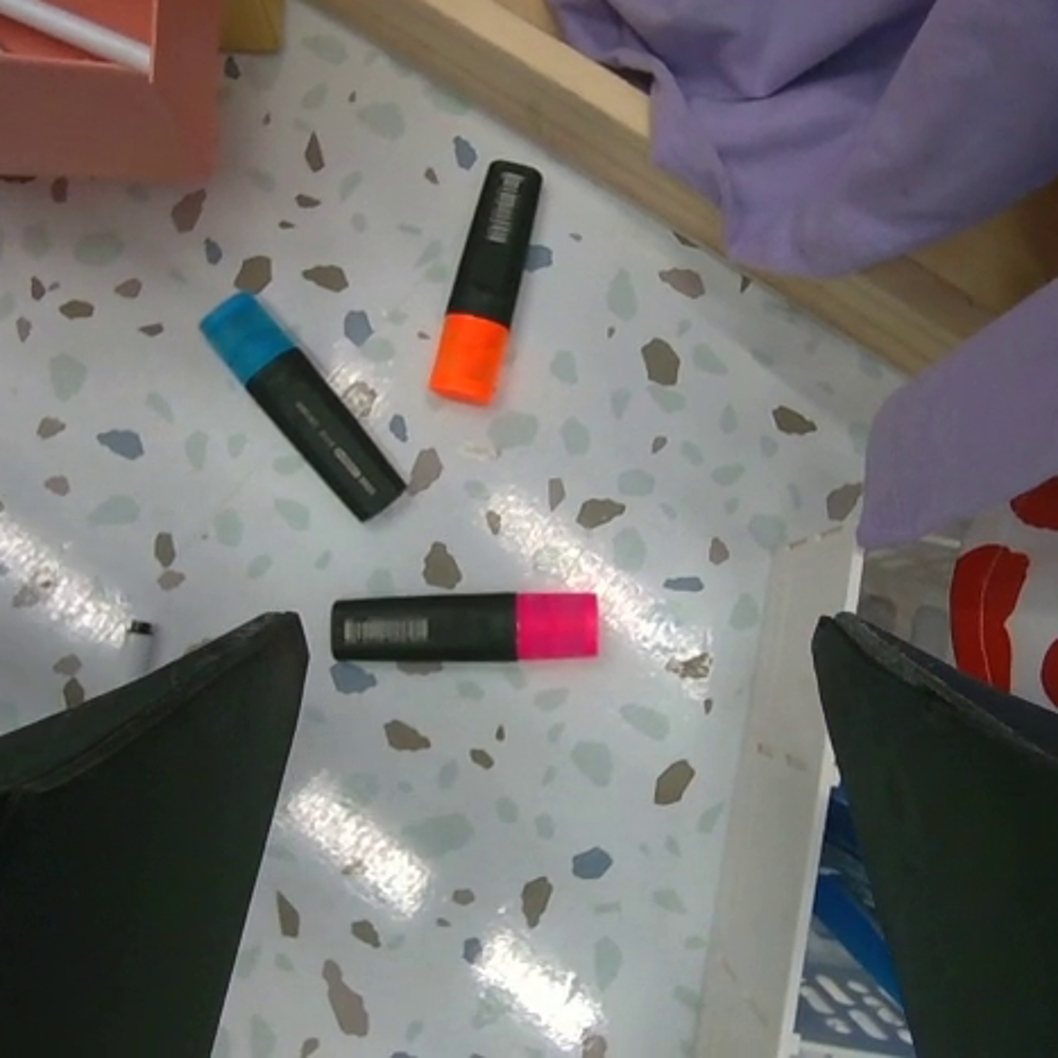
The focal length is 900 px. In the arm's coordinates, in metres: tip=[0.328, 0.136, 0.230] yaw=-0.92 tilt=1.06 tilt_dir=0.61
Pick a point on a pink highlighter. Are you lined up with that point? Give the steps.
Pink highlighter: at (447, 626)
Going straight down, the gripper lands at: (529, 668)
Error right in the picture: about -0.033 m
Error up in the picture: about 0.016 m
Picture right, in the arm's axes = (cos(yaw), sin(yaw)) = (cos(-0.92), sin(-0.92)) = (0.606, -0.796)
Picture up, in the arm's axes = (-sin(yaw), cos(yaw)) = (0.796, 0.606)
Move = error right * picture right + error up * picture up = -0.033 * (0.606, -0.796) + 0.016 * (0.796, 0.606) = (-0.007, 0.036) m
Target = tip + move = (0.328, 0.136) + (-0.007, 0.036) = (0.321, 0.172) m
Length of the move = sqrt((-0.007)^2 + 0.036^2) = 0.037 m
Lined up (within 0.02 m)? 0.037 >= 0.02, so no
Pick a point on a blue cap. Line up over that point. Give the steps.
Blue cap: at (241, 331)
Going straight down, the gripper lands at: (529, 668)
Error right in the picture: about -0.117 m
Error up in the picture: about 0.133 m
Picture right, in the arm's axes = (cos(yaw), sin(yaw)) = (cos(-0.92), sin(-0.92)) = (0.606, -0.796)
Picture up, in the arm's axes = (-sin(yaw), cos(yaw)) = (0.796, 0.606)
Move = error right * picture right + error up * picture up = -0.117 * (0.606, -0.796) + 0.133 * (0.796, 0.606) = (0.035, 0.174) m
Target = tip + move = (0.328, 0.136) + (0.035, 0.174) = (0.363, 0.310) m
Length of the move = sqrt(0.035^2 + 0.174^2) = 0.177 m
Lined up already (within 0.02 m)? 0.177 >= 0.02, so no
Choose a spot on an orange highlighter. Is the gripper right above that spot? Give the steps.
Orange highlighter: at (492, 259)
Going straight down, the gripper lands at: (529, 668)
Error right in the picture: about -0.016 m
Error up in the picture: about 0.167 m
Picture right, in the arm's axes = (cos(yaw), sin(yaw)) = (cos(-0.92), sin(-0.92)) = (0.606, -0.796)
Picture up, in the arm's axes = (-sin(yaw), cos(yaw)) = (0.796, 0.606)
Move = error right * picture right + error up * picture up = -0.016 * (0.606, -0.796) + 0.167 * (0.796, 0.606) = (0.123, 0.114) m
Target = tip + move = (0.328, 0.136) + (0.123, 0.114) = (0.451, 0.250) m
Length of the move = sqrt(0.123^2 + 0.114^2) = 0.168 m
Lined up (within 0.02 m)? 0.168 >= 0.02, so no
